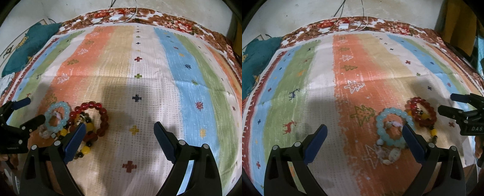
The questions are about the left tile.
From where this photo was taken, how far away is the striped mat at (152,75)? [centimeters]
I'd estimate 19.3 centimeters.
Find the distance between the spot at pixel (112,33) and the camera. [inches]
13.4 inches from the camera.
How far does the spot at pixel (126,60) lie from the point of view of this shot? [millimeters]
Around 229 millimeters.
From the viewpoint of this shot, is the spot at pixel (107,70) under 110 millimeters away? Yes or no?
no
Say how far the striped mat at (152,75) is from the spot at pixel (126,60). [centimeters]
The distance is about 8.1 centimeters.
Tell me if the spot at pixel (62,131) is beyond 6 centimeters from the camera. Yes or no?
yes
